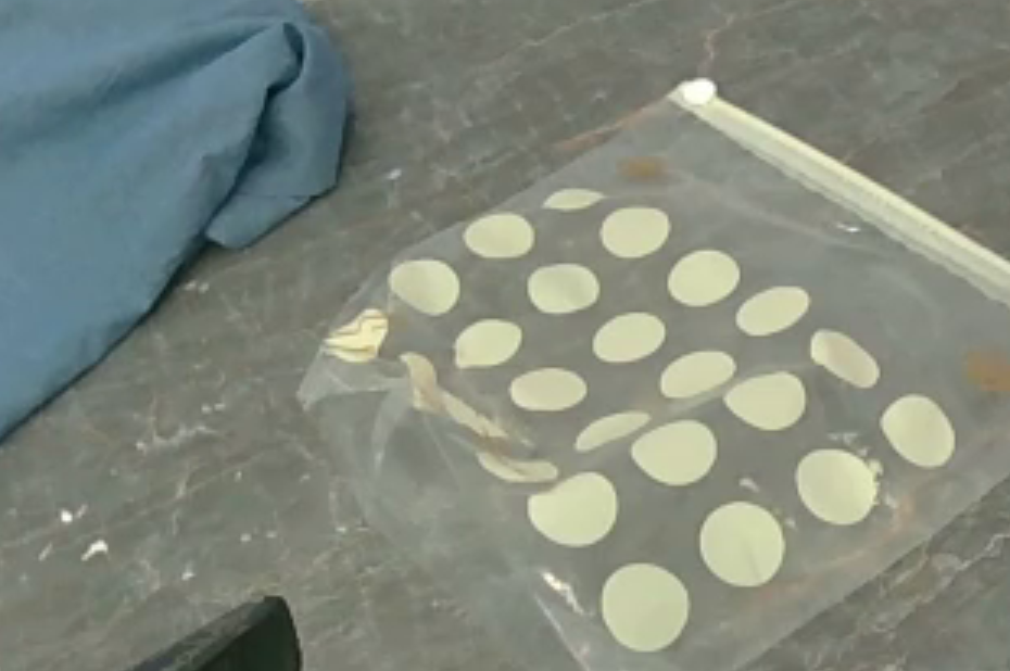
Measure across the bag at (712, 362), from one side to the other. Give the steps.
Actual span ≈ 25.1 cm
Opposite edges: (445, 558), (920, 210)
Span in the image = √((920 - 445)² + (558 - 210)²) = 589 px
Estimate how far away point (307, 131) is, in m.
0.593
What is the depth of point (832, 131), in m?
0.589
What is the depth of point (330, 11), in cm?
70.0
